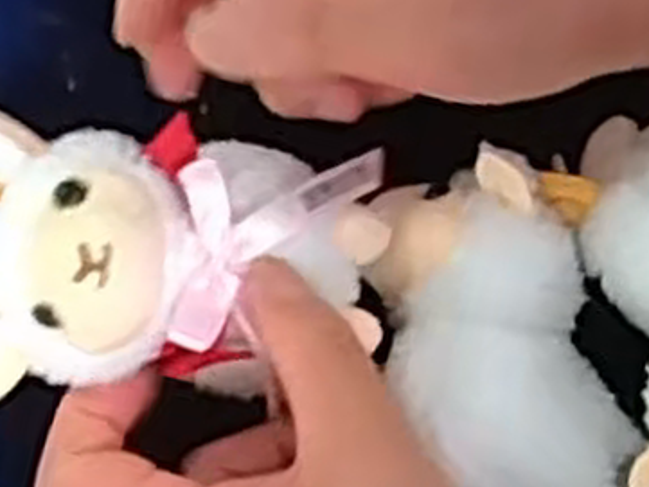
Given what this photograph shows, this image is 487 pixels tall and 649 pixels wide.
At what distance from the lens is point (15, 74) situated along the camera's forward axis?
1.374ft

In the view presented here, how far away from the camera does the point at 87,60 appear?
0.42 m

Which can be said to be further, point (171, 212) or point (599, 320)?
point (599, 320)

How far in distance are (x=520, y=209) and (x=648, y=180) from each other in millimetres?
35

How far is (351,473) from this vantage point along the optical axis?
34.0 cm

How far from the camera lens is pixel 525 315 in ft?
1.26

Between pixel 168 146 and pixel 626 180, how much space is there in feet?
0.41

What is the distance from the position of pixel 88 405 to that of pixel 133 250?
52mm

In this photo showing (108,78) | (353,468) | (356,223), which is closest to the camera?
(353,468)

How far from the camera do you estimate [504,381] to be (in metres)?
0.37

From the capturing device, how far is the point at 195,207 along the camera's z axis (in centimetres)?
36.4

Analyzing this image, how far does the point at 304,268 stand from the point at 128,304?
0.06 meters

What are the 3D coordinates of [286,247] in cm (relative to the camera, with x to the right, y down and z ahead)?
(-1.0, 0.1, 37.1)

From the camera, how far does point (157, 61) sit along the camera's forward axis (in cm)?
39.3

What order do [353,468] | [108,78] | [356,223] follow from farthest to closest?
[108,78] > [356,223] > [353,468]

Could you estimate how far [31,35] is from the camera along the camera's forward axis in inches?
16.43

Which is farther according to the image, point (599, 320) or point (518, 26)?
point (599, 320)

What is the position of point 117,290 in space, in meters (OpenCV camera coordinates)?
(-0.048, 0.011, 0.335)

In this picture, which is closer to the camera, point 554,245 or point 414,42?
point 414,42

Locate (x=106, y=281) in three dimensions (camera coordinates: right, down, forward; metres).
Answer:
(-0.050, 0.009, 0.333)

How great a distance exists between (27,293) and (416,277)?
10.7 centimetres

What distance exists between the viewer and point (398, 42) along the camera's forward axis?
0.35 meters

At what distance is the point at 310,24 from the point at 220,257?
0.06 metres
